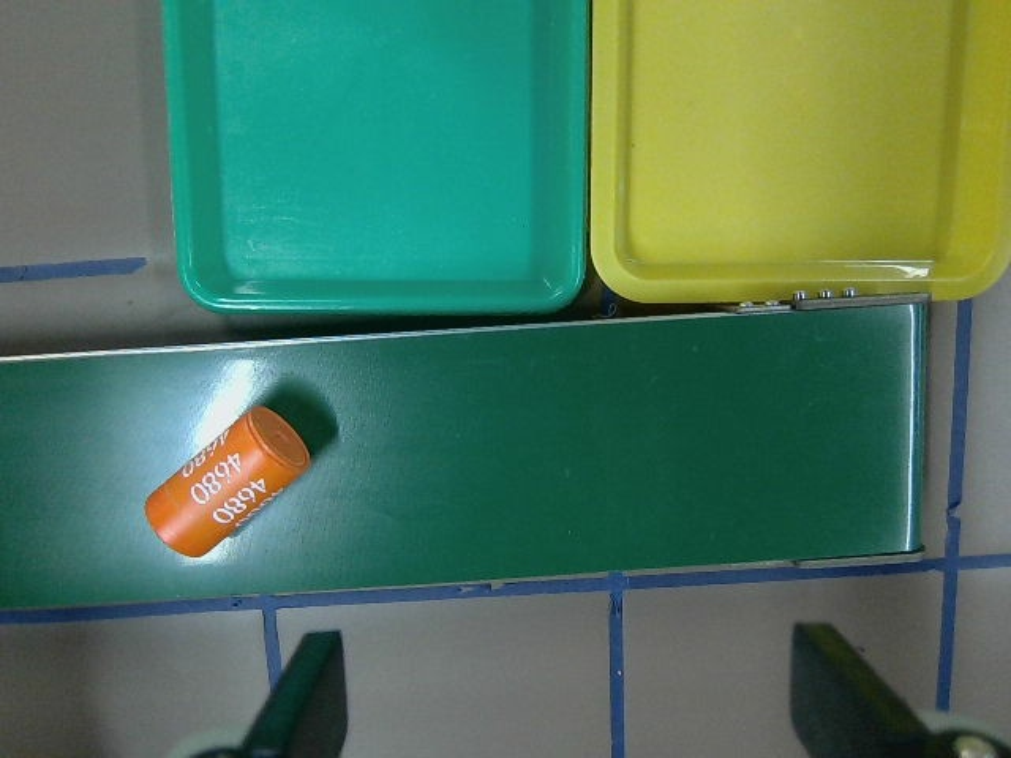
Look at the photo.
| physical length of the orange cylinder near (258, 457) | 94 mm |
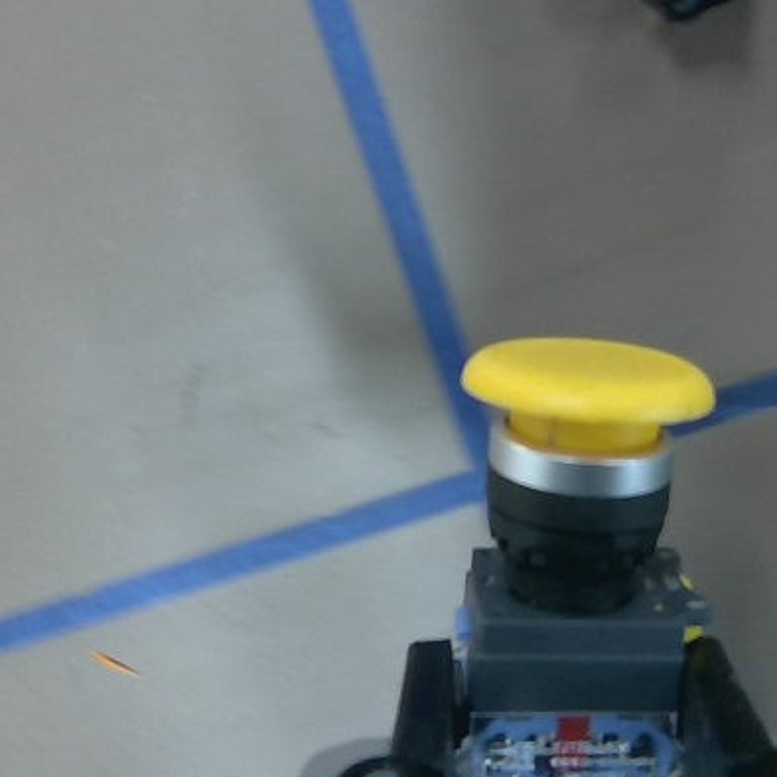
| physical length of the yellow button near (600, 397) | 39 mm |
